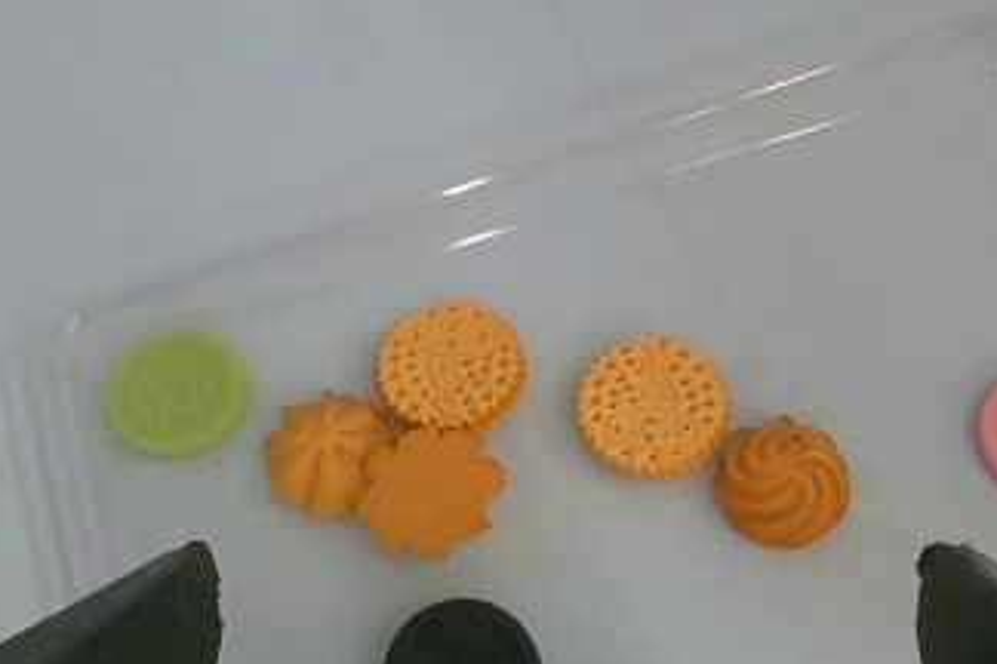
(1) Keeping the camera still, which direction would the ridged orange swirl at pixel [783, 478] have to move to be centred left-to-right in the image? Choose left or right.
1. right 2. left
Solution: 2
(2) Based on the photo, is the ridged orange swirl too wide to grip with fingers that open to 2 cm?
1. No 2. Yes
Solution: 2
(3) From what you can see, is the pale orange biscuit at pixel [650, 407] too wide to fit between fingers opened to 11 cm?
1. Yes 2. No
Solution: 2
